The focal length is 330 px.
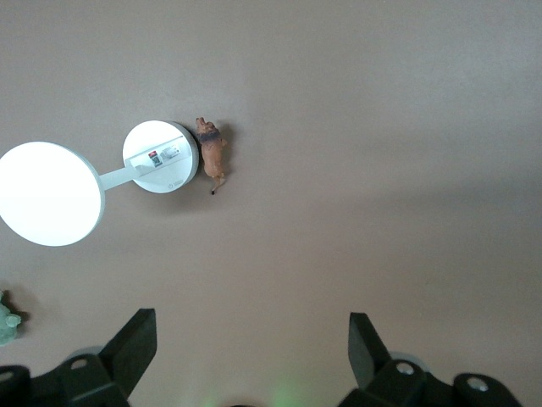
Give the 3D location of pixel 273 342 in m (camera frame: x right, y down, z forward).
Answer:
(-0.001, 0.263, 0.639)

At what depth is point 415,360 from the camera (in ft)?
2.05

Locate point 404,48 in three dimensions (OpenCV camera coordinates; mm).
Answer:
(198, -240, 494)

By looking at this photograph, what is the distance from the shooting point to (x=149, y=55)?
524mm

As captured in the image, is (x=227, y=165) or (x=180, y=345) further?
(x=180, y=345)

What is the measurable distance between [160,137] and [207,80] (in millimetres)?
118

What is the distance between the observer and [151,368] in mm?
679

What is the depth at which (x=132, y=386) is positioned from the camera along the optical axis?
0.13 metres

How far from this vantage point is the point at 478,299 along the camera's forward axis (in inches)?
22.98

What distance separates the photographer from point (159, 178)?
1.775 feet

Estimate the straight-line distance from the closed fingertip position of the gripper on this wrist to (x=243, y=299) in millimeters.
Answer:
472

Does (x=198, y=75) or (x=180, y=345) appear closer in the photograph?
(x=198, y=75)

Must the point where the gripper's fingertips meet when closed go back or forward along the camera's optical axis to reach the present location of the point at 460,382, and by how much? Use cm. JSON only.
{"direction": "back", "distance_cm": 6.7}

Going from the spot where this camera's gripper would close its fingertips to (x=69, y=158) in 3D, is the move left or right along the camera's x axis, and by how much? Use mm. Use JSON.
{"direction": "left", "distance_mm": 208}

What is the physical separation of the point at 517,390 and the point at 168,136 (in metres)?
0.79

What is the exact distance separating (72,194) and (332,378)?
570 millimetres

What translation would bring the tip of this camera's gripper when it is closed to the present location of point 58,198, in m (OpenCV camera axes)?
(-0.228, -0.071, 0.195)

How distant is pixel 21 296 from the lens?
2.164 feet

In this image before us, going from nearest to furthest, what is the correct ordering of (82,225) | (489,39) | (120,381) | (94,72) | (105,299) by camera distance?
1. (120,381)
2. (82,225)
3. (489,39)
4. (94,72)
5. (105,299)

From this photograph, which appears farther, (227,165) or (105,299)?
(105,299)

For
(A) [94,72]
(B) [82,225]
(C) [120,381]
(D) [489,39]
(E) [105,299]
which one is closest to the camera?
(C) [120,381]

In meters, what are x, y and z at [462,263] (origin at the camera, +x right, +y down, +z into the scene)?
(0.331, 0.098, 0.570)

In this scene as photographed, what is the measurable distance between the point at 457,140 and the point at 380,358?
506 millimetres

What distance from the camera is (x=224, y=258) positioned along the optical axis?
602 millimetres

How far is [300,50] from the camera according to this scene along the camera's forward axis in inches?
19.93

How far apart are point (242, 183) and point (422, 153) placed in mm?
300

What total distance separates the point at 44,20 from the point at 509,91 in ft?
2.42
